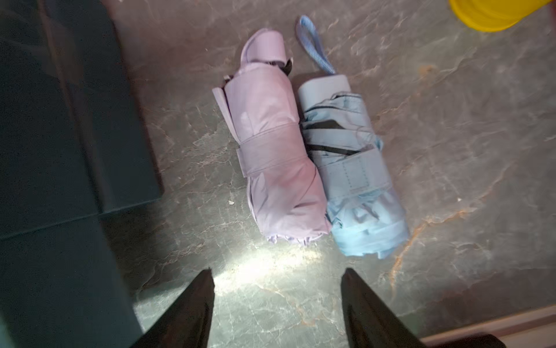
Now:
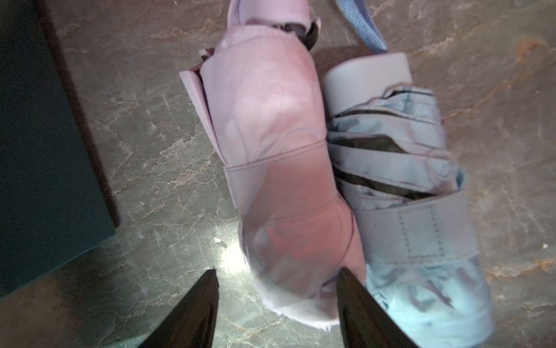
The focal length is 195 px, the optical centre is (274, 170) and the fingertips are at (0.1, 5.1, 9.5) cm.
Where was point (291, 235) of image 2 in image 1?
[278, 176]
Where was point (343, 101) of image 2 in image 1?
[308, 102]
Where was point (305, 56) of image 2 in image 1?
[283, 77]
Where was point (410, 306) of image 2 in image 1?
[354, 222]
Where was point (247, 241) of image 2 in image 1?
[252, 187]
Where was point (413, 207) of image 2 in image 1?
[350, 159]
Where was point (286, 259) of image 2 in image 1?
[276, 190]
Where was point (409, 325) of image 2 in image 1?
[355, 235]
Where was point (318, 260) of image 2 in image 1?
[294, 190]
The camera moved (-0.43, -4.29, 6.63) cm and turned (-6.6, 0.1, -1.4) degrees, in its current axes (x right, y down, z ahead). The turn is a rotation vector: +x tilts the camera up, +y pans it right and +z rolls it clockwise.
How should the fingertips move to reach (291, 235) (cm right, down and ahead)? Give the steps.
Same point in image 1: (278, 176)
Lens distortion: small
With the camera's turn undone = (278, 176) rotated by (6.6, -0.1, 1.4) degrees = (278, 154)
Shift in y = 154 - 235 = -81 px
Pixels from centre = 154 - 170 = -16 px
Depth = (focal length · move down - pixels from centre · move ahead) / shift = (195 · (-4.29) - (-16) · 6.63) / (-81) = (-836.55 - (-106.08)) / (-81) = -730.47 / (-81) = 9.0 cm
Right of the camera ≈ 0.8 cm
Down from the camera ≈ 2.8 cm
From the fingertips = (right, down, depth) - fingertips = (0.8, 2.8, 9.0) - (0.1, 5.1, 9.5) = (0.7, -2.3, -0.5) cm
Between the fingers? no
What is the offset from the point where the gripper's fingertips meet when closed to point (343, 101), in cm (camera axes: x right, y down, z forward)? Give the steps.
Same point in image 1: (308, 102)
Lens distortion: small
With the camera's turn undone = (308, 102) rotated by (6.6, -0.1, 1.4) degrees = (311, 77)
Shift in x = 311 - 343 = -32 px
Pixels from centre = 311 - 274 = 37 px
Depth = (focal length · move right - pixels from centre · move ahead) / shift = (195 · (-0.43) - 37 · 6.63) / (-32) = (-83.85 - 245.31) / (-32) = -329.16 / (-32) = 10.3 cm
Right of the camera ≈ 3.7 cm
Down from the camera ≈ -3.4 cm
From the fingertips = (right, down, depth) - fingertips = (3.7, -3.4, 10.3) - (0.1, 5.1, 9.5) = (3.6, -8.5, 0.8) cm
Between the fingers? no
